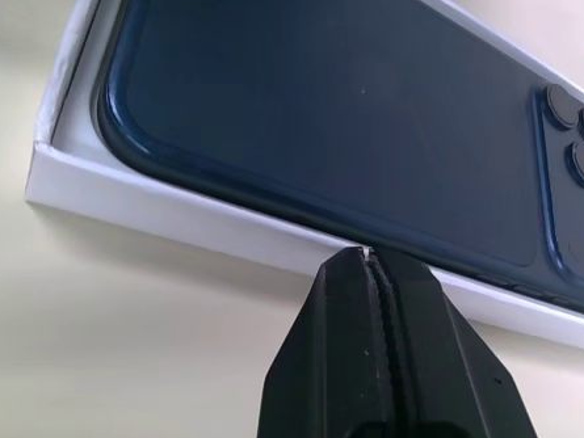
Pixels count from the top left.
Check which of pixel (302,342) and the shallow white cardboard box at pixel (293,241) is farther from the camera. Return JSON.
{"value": "shallow white cardboard box at pixel (293,241)"}

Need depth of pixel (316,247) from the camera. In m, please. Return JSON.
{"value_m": 0.105}

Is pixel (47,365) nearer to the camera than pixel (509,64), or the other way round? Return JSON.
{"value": "pixel (47,365)"}

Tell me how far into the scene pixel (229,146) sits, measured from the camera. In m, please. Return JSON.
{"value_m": 0.099}

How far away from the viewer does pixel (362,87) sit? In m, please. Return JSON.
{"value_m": 0.125}

